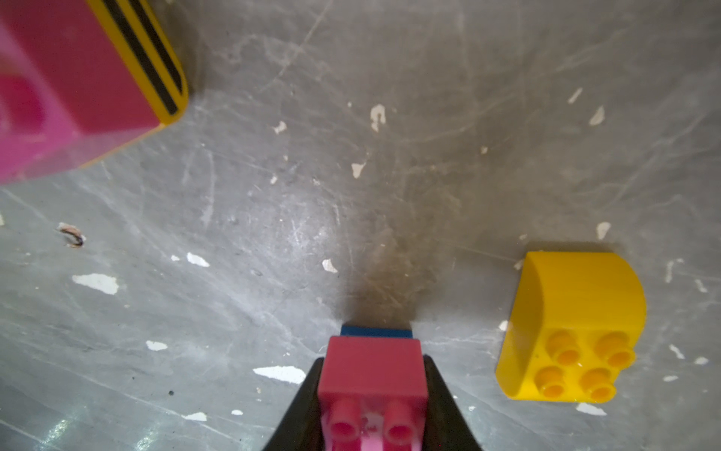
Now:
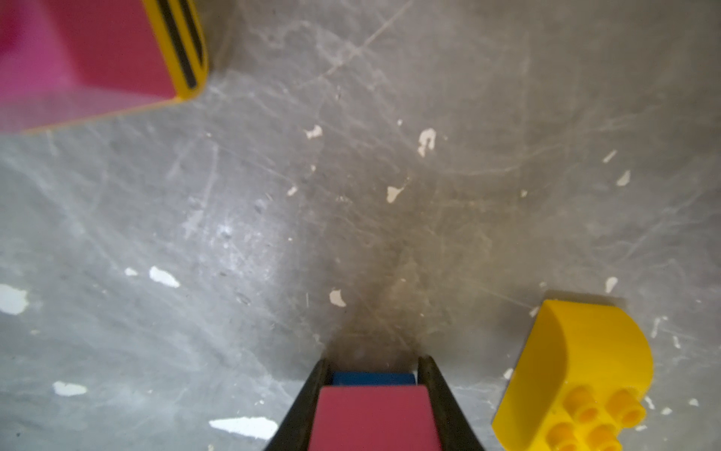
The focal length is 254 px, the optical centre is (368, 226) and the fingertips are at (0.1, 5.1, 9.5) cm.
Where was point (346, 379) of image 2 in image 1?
[350, 331]
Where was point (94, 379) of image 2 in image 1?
[170, 338]
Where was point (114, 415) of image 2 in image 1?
[188, 364]
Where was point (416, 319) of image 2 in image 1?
[402, 279]
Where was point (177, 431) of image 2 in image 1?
[232, 376]
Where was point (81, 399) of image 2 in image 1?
[165, 352]
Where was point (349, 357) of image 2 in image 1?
[350, 315]
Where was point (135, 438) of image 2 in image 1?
[205, 381]
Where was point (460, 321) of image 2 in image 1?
[444, 278]
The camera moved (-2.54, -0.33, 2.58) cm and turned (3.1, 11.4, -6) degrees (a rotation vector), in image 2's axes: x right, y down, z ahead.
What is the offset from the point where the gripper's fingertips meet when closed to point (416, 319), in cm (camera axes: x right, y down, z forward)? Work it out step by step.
Same point in image 1: (402, 279)
Lens distortion: small
Without the rotation = (402, 279) rotated by (-3.1, -11.4, 6) degrees = (345, 294)
Parallax in x = 345 − 416 = -71 px
Pixels from centre = 345 − 368 = -23 px
Depth = (focal length × move right − pixels from centre × move ahead) / parallax = (254 × (-2.54) − (-23) × 2.58) / (-71) = (-645.16 − (-59.34)) / (-71) = -585.82 / (-71) = 8.3 cm
Right of the camera ≈ 1.6 cm
Down from the camera ≈ 2.8 cm
From the fingertips = (right, down, depth) − fingertips = (1.6, 2.8, 8.3) − (0.1, 5.1, 9.5) = (1.5, -2.3, -1.2) cm
Would closing now pinch that exact spot? no
